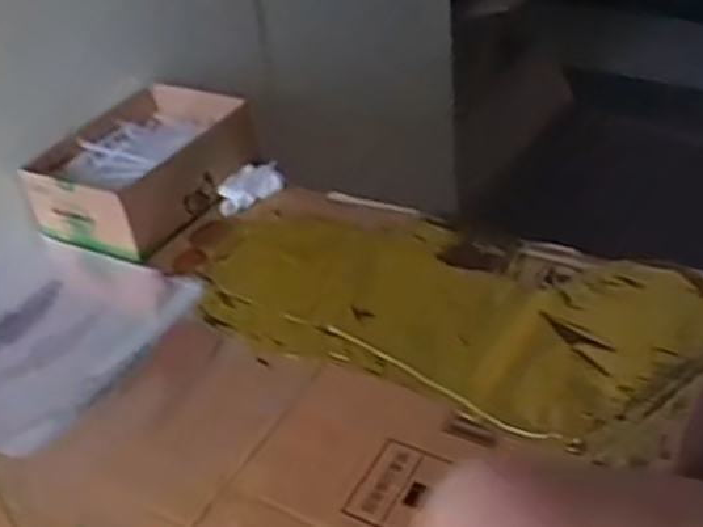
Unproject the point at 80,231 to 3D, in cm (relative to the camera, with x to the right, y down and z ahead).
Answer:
(-24.3, -2.9, 82.3)

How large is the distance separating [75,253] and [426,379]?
14.28 inches

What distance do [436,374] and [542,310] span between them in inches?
4.33

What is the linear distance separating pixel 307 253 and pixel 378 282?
0.087 meters

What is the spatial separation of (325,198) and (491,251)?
0.581 ft

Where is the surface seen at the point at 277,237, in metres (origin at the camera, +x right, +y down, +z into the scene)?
(-0.065, -0.023, 0.809)

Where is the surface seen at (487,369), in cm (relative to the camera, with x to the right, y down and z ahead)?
(10.0, 7.8, 67.6)

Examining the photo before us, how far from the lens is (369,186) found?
1321 mm

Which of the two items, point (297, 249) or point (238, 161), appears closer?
point (297, 249)

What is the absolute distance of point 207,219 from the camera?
850 millimetres

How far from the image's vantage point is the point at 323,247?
0.804 meters

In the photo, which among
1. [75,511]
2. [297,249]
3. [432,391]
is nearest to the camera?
[75,511]

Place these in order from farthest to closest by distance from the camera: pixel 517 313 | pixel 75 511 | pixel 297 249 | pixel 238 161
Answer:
pixel 238 161 > pixel 297 249 > pixel 517 313 > pixel 75 511

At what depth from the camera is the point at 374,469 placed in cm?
59.9

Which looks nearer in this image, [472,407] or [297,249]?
[472,407]

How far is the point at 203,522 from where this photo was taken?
57.2cm

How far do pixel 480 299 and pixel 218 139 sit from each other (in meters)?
0.290

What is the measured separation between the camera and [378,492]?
0.586m

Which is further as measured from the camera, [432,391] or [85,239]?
[85,239]

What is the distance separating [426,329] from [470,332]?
0.034 metres

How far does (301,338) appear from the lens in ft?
2.342

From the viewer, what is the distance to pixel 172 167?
2.708 ft

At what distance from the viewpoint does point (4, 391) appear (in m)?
0.691
